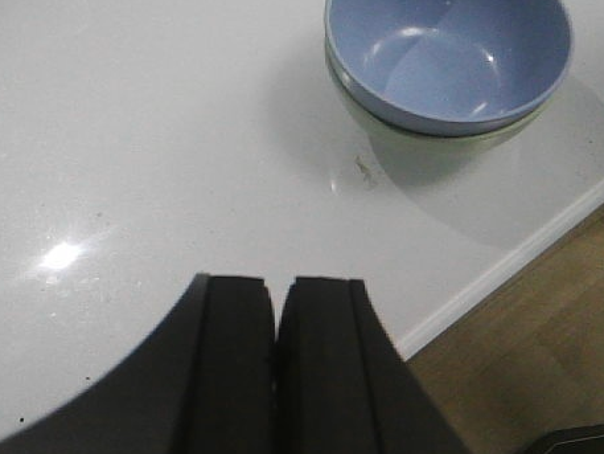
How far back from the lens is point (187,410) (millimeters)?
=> 80mm
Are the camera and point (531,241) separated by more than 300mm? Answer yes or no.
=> yes
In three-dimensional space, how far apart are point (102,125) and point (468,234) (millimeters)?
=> 239mm
